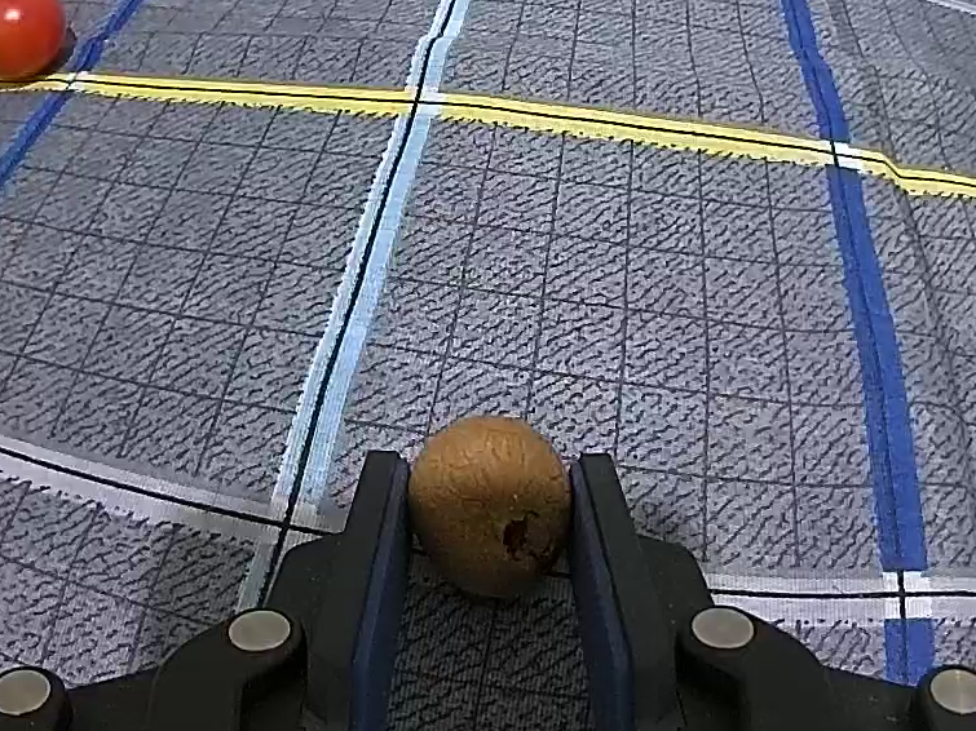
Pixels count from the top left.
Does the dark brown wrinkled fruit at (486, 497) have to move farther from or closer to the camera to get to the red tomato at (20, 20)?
Farther.
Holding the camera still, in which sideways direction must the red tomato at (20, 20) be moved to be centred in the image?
Right.
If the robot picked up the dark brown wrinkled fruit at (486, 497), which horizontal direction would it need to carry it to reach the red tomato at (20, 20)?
Left.
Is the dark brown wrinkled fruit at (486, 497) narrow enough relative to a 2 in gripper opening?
Yes.
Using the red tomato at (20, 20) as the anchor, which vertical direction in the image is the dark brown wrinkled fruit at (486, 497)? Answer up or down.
Down.
